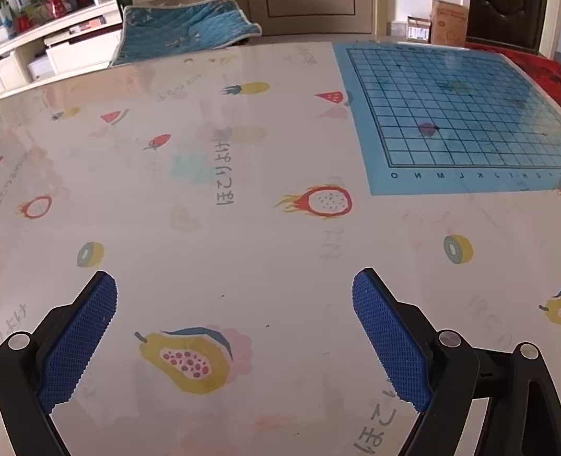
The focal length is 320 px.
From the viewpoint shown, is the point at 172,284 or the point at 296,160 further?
the point at 296,160

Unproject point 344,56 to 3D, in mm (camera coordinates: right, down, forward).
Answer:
(105, -255, 432)

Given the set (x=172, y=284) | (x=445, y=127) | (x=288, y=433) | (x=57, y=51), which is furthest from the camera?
(x=57, y=51)

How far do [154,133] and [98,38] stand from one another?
1610 mm

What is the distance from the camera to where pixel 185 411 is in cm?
15.8

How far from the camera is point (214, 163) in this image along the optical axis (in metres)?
0.290

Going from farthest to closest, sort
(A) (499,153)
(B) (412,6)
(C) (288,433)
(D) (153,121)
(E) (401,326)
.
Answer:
1. (B) (412,6)
2. (D) (153,121)
3. (A) (499,153)
4. (C) (288,433)
5. (E) (401,326)

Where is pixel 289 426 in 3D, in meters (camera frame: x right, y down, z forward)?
(0.009, 0.110, 0.153)

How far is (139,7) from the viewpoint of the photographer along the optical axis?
85.1cm

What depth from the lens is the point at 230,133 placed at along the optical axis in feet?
1.044

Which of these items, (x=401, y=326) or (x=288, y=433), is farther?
(x=288, y=433)

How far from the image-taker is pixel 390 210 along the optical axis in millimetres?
243

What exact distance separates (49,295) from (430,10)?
7.459 feet

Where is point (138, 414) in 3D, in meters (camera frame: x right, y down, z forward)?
(-0.078, 0.115, 0.154)

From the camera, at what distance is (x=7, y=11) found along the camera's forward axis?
1188mm

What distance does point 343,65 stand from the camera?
1.340ft

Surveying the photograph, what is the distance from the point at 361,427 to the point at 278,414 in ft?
0.155

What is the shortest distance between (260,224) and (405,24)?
80.58 inches

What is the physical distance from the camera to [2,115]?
17.14 inches

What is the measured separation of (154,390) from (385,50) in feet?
1.762

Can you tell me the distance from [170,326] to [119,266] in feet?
0.224

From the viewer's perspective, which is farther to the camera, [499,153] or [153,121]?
[153,121]

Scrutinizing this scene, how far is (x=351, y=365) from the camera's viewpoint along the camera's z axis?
174 millimetres
